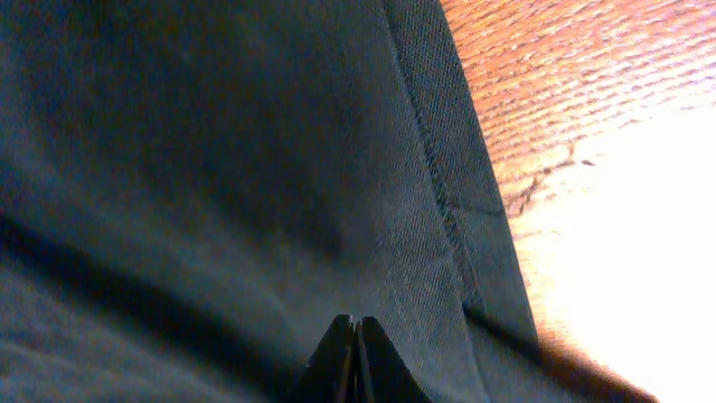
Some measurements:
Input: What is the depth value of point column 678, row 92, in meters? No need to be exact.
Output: Estimated at 0.09 m.
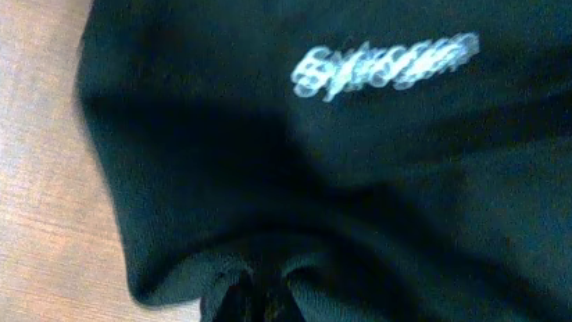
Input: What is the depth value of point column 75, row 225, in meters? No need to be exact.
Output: Estimated at 0.16 m.
